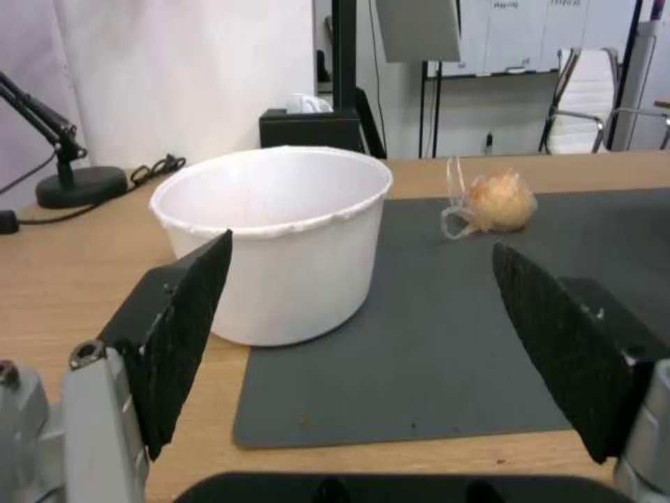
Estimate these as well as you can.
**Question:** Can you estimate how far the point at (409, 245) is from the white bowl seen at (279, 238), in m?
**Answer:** ~0.244 m

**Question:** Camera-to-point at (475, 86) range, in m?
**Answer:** ~2.958 m

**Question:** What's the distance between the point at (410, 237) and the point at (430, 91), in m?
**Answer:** ~2.772 m

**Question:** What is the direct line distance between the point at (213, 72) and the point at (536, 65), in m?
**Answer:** ~2.891 m

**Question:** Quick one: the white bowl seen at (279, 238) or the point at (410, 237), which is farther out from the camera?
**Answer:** The point at (410, 237)

